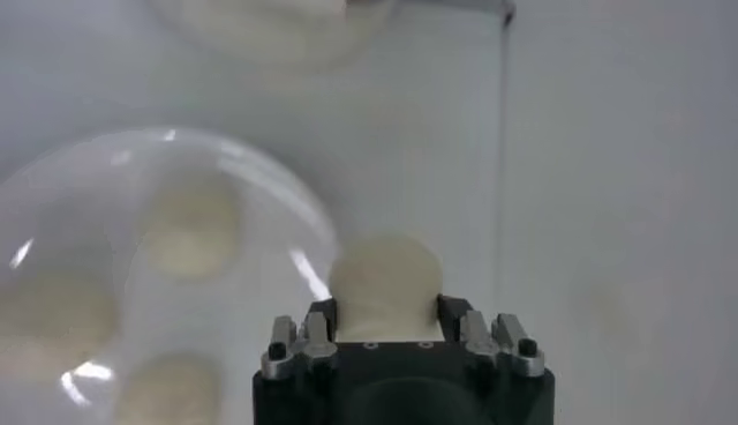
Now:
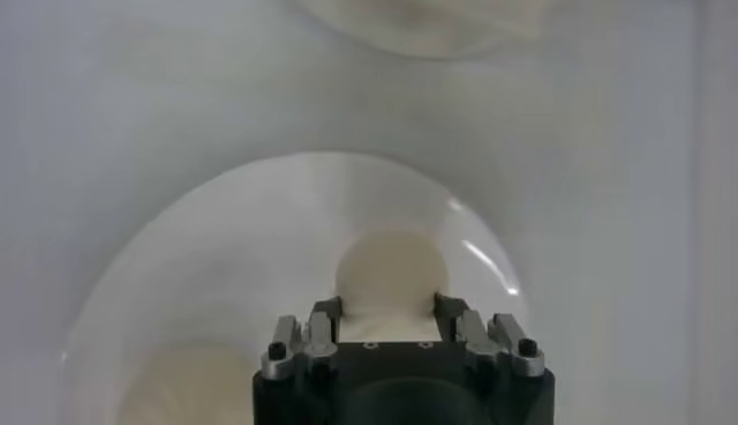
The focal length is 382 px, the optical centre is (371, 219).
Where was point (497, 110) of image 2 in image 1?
[335, 83]
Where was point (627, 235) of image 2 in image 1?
[446, 189]
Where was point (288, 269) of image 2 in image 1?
[146, 194]
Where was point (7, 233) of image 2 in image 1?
out of view
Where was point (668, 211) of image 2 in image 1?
[481, 174]
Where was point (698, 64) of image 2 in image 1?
[506, 62]
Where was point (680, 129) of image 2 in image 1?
[492, 111]
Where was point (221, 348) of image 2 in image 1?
[84, 254]
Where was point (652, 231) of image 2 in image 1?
[467, 188]
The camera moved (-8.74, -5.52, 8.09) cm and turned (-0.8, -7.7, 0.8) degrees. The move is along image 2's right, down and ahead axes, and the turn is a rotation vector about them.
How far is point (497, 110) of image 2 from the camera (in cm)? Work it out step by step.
In image 1: (335, 83)
Lens distortion: small
Without the rotation = (335, 83) rotated by (0.8, 7.7, -0.8) degrees = (384, 78)
Parallax in x = 384 - 497 = -113 px
Pixels from centre = 384 - 371 = 13 px
Depth = (focal length * move right - pixels from centre * move ahead) / parallax = (382 * (-8.74) - 13 * 8.09) / (-113) = (-3338.68 - 105.17) / (-113) = -3443.85 / (-113) = 30.5 cm
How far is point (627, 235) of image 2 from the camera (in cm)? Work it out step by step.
In image 1: (446, 189)
Lens distortion: small
Without the rotation = (446, 189) rotated by (0.8, 7.7, -0.8) degrees = (501, 181)
Parallax in x = 501 - 627 = -126 px
Pixels from centre = 501 - 371 = 130 px
Depth = (focal length * move right - pixels from centre * move ahead) / parallax = (382 * (-8.74) - 130 * 8.09) / (-126) = (-3338.68 - 1051.7) / (-126) = -4390.38 / (-126) = 34.8 cm
